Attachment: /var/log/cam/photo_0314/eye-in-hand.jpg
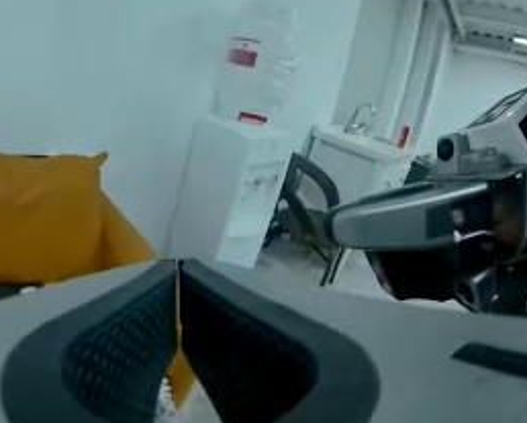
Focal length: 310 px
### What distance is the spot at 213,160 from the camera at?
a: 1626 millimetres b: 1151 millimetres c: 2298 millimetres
b

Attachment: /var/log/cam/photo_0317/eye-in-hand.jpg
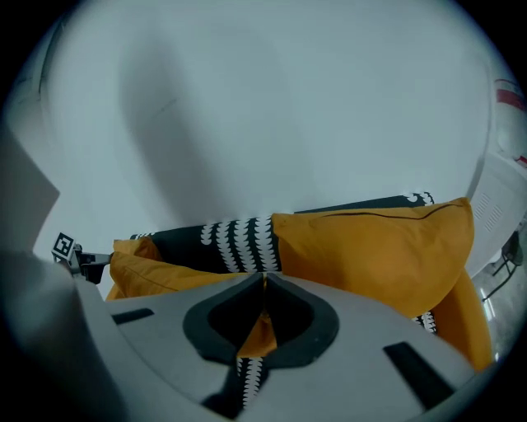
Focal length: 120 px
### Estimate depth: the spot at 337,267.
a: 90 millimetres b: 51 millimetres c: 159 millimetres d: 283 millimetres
c

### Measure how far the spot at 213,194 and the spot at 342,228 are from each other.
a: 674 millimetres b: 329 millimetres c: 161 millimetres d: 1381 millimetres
b

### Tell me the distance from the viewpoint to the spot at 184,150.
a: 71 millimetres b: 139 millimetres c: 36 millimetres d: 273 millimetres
d

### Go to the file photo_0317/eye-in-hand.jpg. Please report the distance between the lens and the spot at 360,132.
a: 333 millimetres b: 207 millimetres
b

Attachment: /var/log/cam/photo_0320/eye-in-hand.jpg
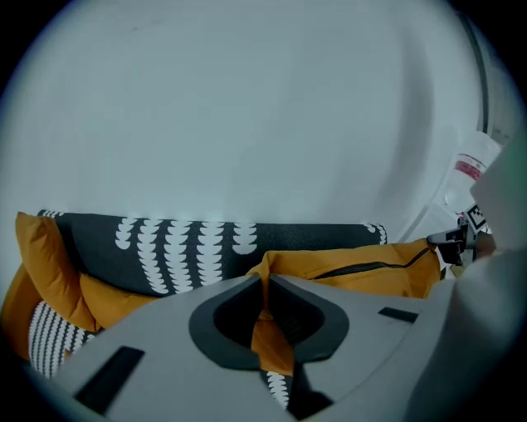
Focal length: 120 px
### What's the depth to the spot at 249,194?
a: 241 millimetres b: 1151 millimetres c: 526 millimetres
a

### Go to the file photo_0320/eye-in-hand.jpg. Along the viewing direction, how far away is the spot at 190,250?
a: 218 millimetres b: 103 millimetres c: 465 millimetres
a

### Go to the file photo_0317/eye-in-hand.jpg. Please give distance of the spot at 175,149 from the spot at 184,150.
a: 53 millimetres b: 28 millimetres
b

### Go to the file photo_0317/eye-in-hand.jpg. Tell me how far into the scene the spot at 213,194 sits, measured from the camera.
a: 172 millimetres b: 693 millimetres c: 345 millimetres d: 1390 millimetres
c

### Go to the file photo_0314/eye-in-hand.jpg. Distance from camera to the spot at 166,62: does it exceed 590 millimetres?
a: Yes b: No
a

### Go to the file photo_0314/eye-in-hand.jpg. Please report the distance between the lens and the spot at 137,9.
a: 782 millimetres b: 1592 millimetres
a

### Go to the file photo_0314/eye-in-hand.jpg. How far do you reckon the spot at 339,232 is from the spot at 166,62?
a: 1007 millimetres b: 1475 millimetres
a

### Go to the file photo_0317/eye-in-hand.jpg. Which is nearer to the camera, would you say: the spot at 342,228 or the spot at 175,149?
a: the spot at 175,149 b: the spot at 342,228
b

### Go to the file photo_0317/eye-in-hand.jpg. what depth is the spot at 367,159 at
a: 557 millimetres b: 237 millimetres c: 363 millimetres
b

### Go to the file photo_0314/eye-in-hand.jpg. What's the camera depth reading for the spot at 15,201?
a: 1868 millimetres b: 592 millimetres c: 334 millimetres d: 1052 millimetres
b

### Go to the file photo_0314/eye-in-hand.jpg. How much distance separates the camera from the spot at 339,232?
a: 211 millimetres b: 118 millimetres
a

